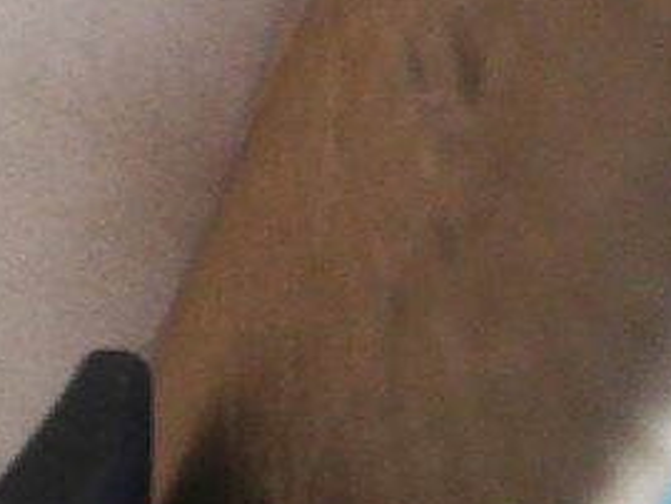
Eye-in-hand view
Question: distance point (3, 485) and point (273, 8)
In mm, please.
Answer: 80

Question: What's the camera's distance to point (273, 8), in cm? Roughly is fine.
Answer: 15

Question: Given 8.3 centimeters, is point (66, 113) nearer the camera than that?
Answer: Nope.

